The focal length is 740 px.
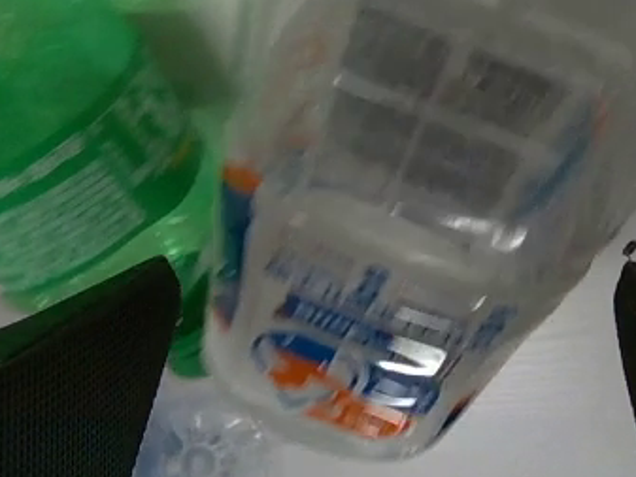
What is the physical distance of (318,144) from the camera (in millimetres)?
130

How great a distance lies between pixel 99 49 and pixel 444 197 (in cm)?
7.7

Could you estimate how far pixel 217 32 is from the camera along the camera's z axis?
0.178 meters

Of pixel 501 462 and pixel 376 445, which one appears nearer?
pixel 376 445

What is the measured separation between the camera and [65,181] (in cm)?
15.5

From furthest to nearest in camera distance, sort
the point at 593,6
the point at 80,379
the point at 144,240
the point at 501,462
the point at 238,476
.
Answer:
the point at 238,476, the point at 501,462, the point at 144,240, the point at 593,6, the point at 80,379

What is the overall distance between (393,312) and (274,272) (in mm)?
24

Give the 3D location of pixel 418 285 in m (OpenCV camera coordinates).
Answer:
(0.018, 0.008, 0.133)

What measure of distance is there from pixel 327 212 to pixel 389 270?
15 mm

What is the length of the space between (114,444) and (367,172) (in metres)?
0.061

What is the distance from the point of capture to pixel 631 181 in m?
0.168

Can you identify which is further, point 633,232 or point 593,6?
point 633,232

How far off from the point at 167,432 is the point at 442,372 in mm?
264

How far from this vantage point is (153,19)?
0.182 metres

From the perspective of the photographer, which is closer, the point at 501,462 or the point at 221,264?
the point at 221,264

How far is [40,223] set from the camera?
15.9cm

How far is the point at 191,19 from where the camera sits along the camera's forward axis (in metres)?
0.178

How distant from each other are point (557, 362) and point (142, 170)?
0.148 metres

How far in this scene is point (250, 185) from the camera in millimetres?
140

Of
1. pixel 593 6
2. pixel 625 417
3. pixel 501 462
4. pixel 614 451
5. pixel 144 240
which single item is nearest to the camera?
pixel 593 6

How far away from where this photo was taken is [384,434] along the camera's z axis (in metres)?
0.167

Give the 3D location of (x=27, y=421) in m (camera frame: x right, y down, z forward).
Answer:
(-0.037, 0.023, 0.102)

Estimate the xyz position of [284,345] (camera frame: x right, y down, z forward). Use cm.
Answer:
(-0.6, 2.1, 15.4)
